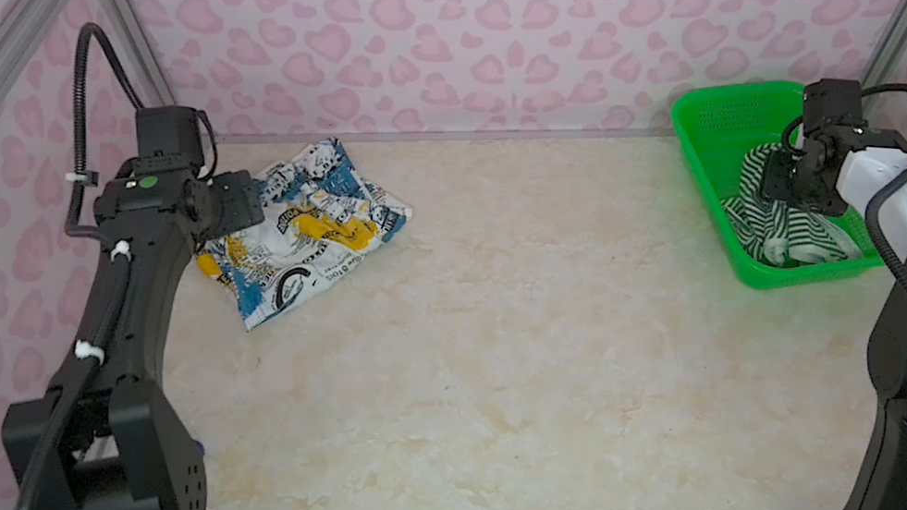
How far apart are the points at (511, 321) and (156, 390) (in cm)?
61.7
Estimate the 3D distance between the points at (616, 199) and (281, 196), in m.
0.542
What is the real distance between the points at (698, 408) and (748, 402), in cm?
6.9
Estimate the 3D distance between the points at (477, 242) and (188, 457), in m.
0.651
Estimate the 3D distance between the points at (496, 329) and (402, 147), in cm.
39.8
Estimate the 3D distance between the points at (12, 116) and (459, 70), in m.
0.634
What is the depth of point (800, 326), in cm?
99.8
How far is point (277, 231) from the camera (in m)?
1.074
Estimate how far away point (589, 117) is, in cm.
124.3
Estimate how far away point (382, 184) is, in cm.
116.0
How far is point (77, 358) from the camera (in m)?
0.466
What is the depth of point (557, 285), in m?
1.039
